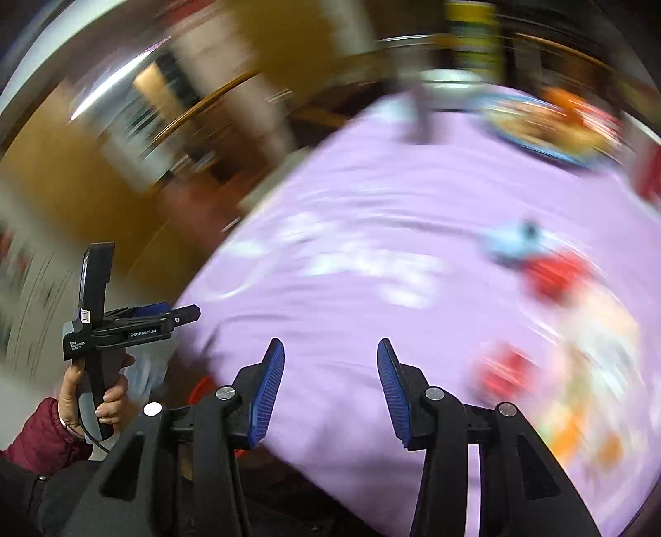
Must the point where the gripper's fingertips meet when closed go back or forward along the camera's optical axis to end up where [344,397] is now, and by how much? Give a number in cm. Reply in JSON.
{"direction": "forward", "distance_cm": 10.0}

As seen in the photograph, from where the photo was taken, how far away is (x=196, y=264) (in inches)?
63.84

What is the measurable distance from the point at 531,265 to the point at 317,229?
11.18 inches

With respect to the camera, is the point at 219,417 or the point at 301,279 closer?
the point at 219,417

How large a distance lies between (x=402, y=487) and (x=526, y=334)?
186 mm

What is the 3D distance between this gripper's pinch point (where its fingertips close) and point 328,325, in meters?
0.151

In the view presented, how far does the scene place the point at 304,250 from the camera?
0.348m

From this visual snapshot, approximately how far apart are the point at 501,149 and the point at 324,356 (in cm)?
45.0

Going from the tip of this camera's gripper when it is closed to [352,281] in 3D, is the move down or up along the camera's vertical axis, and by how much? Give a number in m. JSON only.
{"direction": "up", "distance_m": 0.037}

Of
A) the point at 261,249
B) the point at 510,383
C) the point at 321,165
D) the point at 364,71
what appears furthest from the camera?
the point at 364,71

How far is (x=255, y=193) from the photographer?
38.22 inches

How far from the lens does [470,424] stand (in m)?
0.065

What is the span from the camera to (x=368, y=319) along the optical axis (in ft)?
0.879

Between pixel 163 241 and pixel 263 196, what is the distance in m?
0.934

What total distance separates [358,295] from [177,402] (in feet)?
4.578

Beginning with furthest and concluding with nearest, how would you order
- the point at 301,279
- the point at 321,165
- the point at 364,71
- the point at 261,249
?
the point at 364,71, the point at 321,165, the point at 261,249, the point at 301,279

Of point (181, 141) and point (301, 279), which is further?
point (181, 141)

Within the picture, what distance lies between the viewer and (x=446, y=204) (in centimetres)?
31.3

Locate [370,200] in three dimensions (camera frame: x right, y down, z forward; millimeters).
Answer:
(56, -121, 360)

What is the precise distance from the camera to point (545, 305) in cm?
19.8

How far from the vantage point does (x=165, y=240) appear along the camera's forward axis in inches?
54.45

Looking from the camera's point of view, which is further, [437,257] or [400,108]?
[400,108]

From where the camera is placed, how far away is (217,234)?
1.950m

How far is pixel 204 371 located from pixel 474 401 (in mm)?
315

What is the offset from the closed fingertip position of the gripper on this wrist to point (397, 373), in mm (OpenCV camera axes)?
(24, -2, -39)

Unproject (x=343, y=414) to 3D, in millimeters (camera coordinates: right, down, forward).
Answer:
(11, 126, 220)

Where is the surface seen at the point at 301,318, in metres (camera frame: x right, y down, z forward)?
(-0.036, 0.043, 0.294)
